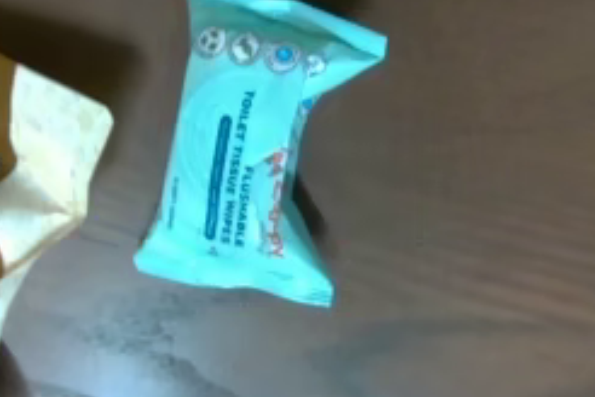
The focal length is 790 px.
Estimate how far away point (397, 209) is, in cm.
35.2
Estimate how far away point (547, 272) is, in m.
0.358
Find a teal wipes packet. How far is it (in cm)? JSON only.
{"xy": [274, 52], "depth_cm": 29.7}
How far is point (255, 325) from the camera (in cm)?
36.0
